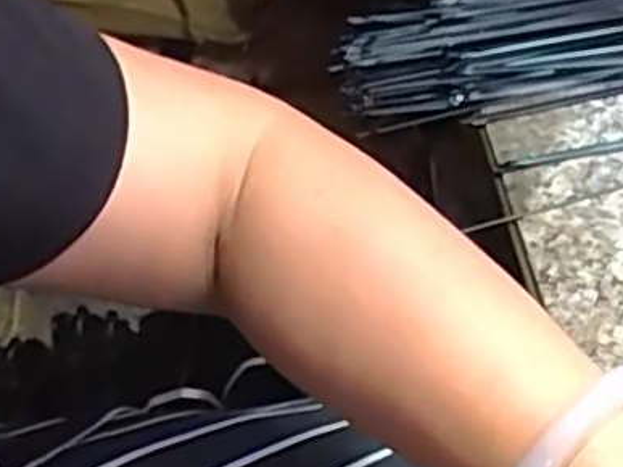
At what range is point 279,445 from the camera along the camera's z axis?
0.445m

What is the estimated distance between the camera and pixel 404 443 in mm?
288

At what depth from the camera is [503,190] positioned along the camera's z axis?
409mm

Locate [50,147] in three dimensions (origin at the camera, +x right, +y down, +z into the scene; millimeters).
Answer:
(-65, -22, 264)

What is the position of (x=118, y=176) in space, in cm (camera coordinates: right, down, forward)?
(-5.1, -1.5, 27.7)

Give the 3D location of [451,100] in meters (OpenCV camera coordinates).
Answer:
(0.071, -0.065, 0.456)

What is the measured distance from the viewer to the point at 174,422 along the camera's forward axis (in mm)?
459

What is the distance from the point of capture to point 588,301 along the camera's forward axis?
346 mm

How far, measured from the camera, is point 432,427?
25.7cm

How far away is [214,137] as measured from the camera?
0.302m

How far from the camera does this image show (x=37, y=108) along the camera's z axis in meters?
0.261

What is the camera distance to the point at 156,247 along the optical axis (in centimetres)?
29.0
